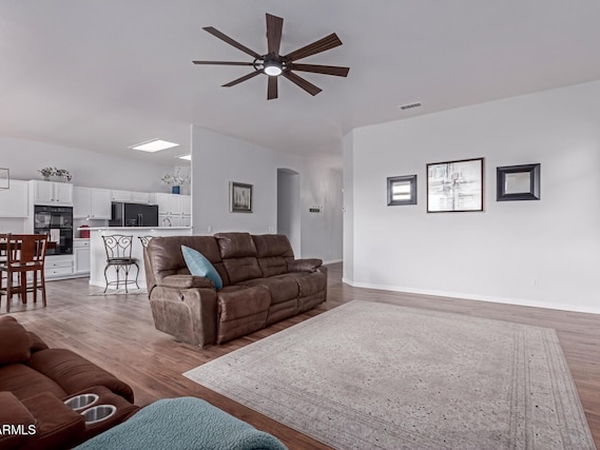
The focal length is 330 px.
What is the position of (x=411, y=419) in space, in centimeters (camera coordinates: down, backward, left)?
(111, -190, -63)

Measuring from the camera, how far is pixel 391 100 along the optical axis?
4867 mm

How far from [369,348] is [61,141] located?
300 inches

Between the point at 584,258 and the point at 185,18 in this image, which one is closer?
the point at 185,18

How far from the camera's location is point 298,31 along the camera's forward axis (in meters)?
3.12

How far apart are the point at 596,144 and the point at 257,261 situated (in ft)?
15.1

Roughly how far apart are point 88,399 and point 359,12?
126 inches

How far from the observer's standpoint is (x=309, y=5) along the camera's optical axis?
2.76m

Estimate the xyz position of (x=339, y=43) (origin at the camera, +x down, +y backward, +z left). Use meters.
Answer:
(-1.52, -2.80, -0.33)

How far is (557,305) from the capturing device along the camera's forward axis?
4.47 metres

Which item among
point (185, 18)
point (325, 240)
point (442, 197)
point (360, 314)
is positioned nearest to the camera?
point (185, 18)

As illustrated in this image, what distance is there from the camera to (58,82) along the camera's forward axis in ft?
13.7

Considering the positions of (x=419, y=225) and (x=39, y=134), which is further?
(x=39, y=134)

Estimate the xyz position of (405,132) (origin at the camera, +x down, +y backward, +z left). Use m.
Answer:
(-1.59, -5.72, -1.81)

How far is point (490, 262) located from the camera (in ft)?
16.2

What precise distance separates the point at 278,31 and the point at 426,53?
1753 millimetres

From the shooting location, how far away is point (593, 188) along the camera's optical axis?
427cm

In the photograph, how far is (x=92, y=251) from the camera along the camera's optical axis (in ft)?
21.1

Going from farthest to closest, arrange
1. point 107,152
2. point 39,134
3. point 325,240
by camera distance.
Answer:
point 325,240
point 107,152
point 39,134

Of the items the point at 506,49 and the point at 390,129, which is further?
the point at 390,129

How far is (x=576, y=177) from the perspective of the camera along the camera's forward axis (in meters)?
4.37

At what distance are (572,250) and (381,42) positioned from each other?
3.66 metres

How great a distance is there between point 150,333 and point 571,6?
4838mm
